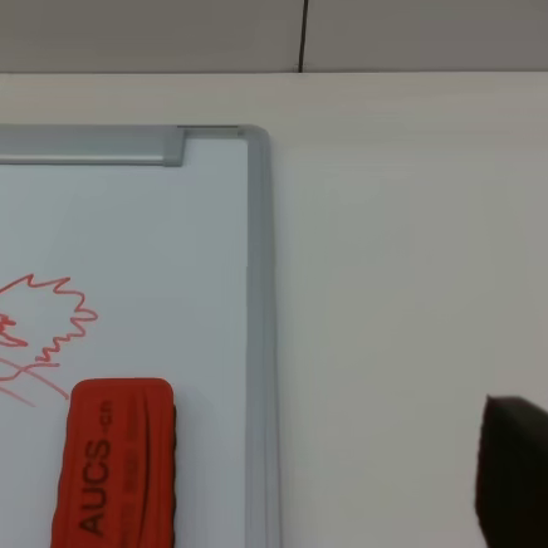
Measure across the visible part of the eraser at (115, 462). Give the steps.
Real span ≈ 5.5 cm
Opposite edges: (63, 462), (175, 462)
Span in pixels = 175 − 63 = 112 px
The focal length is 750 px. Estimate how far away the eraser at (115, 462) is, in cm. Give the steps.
Depth = focal length × real span ÷ span in pixels = 750 × 5.5 ÷ 112 = 36.8 cm
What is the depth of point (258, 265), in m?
0.490
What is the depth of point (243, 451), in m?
0.397
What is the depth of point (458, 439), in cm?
39.8
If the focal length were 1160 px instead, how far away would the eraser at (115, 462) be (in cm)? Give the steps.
Depth = focal length × real span ÷ span in pixels = 1160 × 5.5 ÷ 112 = 57.0 cm
